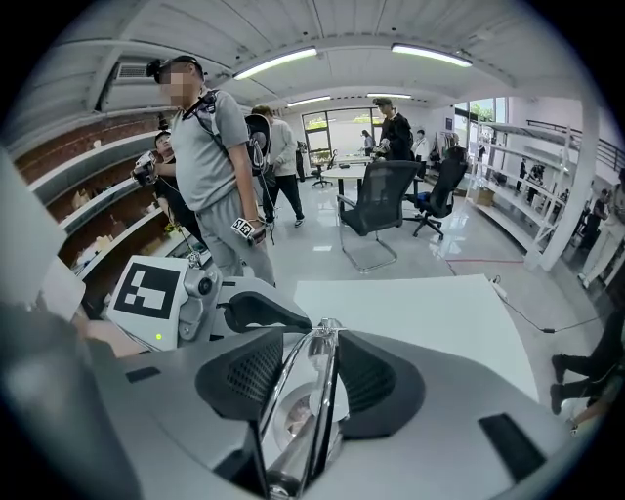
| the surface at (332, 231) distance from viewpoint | 82.6 in |
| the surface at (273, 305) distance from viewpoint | 6.5 in |
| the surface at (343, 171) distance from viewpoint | 73.3 in |
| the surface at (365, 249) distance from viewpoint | 66.3 in |
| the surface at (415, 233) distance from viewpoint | 68.3 in |
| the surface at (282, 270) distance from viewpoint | 64.9 in |
